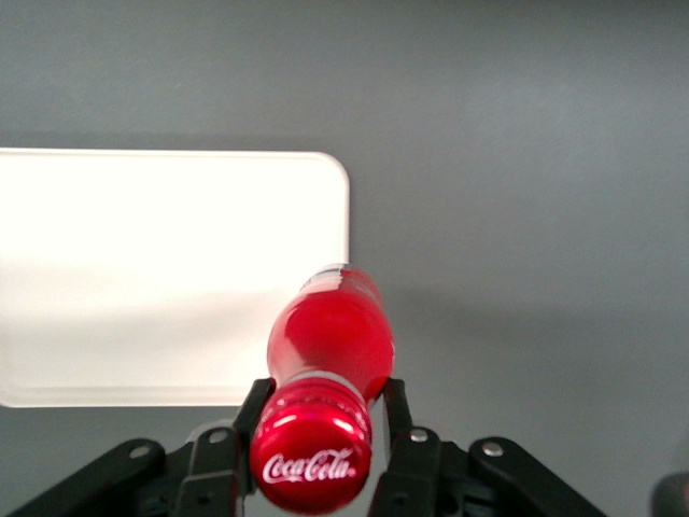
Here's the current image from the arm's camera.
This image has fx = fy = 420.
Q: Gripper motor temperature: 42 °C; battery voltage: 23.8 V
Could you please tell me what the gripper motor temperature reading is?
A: The gripper motor temperature is 42 °C.
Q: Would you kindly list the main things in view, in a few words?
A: Red bottle, pale tray, black gripper, grey surface
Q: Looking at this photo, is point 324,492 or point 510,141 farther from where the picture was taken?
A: Point 510,141.
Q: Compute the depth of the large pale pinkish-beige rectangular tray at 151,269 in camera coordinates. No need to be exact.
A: Approximately 428 millimetres.
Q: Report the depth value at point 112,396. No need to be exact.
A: Approximately 445 millimetres.
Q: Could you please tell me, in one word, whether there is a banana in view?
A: No
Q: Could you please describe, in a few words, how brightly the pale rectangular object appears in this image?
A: Very bright, looking overexposed
